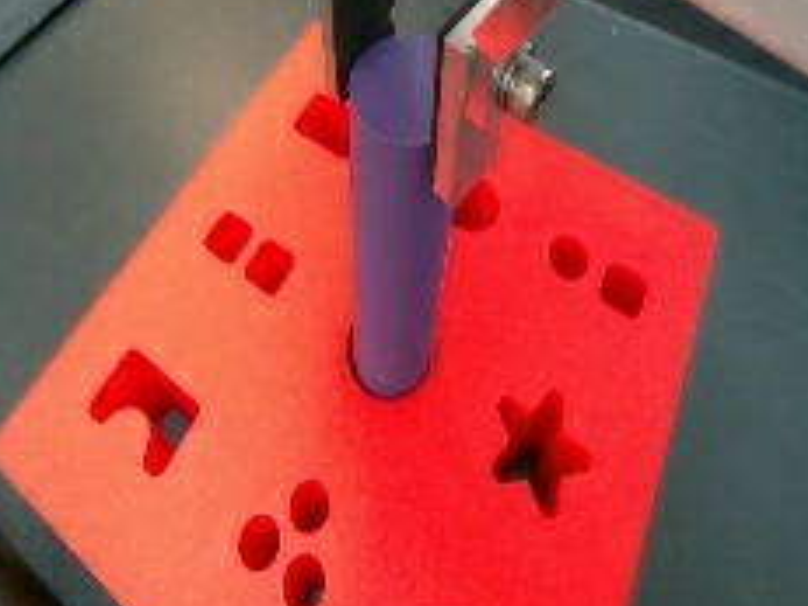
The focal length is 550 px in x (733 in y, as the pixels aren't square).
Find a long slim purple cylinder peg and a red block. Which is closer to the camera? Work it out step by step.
Long slim purple cylinder peg: pixel (404, 229), depth ≈ 15.6 cm
Red block: pixel (208, 443), depth ≈ 21.1 cm
Comparison: 15.6 < 21.1
Closer to the camera: long slim purple cylinder peg
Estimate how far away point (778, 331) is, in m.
0.277
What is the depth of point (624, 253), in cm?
24.3
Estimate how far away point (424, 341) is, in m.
0.201
